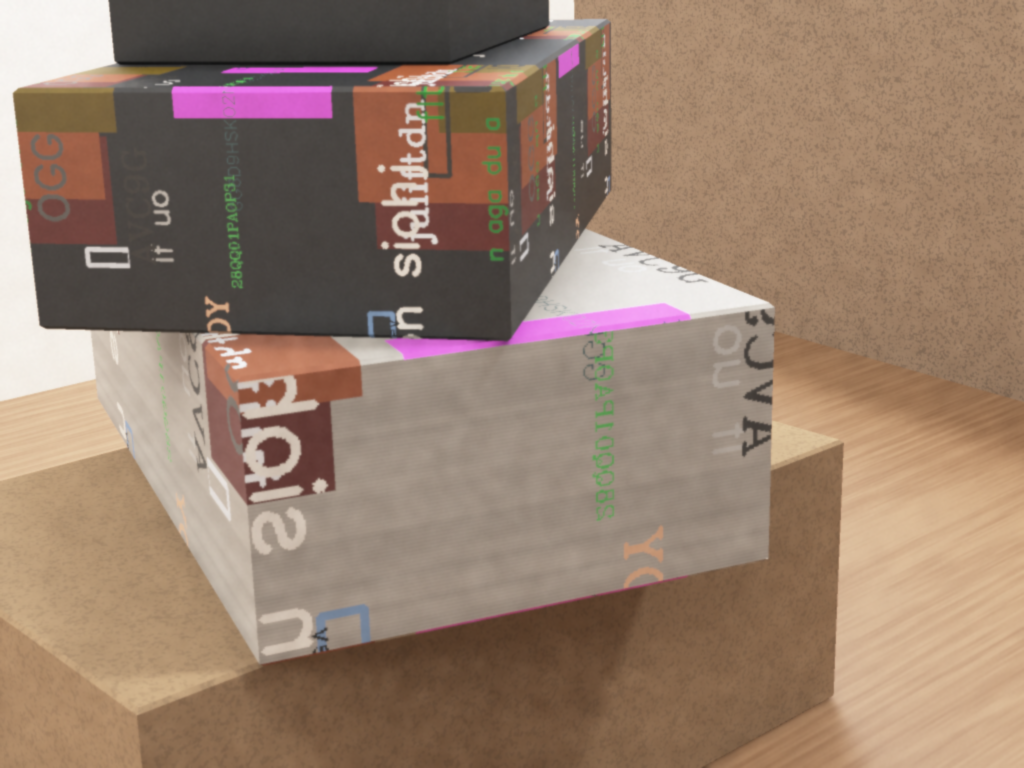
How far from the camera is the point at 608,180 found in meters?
0.396

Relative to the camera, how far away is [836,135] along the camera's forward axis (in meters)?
0.668

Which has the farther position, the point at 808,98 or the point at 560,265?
the point at 808,98

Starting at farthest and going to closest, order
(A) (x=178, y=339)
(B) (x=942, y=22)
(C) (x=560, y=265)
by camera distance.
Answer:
1. (B) (x=942, y=22)
2. (C) (x=560, y=265)
3. (A) (x=178, y=339)

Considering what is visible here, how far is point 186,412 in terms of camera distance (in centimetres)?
30.0

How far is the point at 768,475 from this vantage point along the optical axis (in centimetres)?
30.1

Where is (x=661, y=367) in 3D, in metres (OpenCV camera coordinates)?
(0.027, -0.003, 0.285)

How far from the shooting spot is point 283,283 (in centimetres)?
27.4

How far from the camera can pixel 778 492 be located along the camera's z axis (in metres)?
0.361

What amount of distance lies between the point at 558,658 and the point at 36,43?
268.7 centimetres

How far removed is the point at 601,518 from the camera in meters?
0.289

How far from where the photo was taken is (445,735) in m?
0.305

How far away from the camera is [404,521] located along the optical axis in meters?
0.273

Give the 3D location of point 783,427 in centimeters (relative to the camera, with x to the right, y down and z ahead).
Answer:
(6.6, 1.1, 38.3)

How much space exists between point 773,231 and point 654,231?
0.083 metres

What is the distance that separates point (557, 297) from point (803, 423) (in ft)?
1.035

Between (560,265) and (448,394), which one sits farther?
(560,265)

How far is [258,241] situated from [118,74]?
47 mm

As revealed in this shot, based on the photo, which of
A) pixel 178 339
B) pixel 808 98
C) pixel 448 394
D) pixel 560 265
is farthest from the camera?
pixel 808 98

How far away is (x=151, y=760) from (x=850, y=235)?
477 millimetres

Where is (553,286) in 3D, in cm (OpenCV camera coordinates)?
(0.8, -1.9, 30.8)

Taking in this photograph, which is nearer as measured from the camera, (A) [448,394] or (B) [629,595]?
(A) [448,394]

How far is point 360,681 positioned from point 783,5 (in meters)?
0.470
